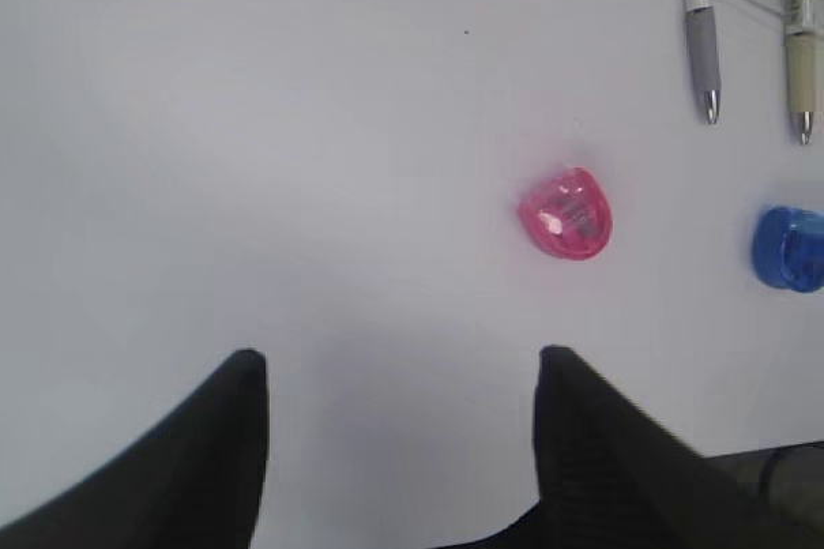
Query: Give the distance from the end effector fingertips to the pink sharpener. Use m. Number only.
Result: 0.211
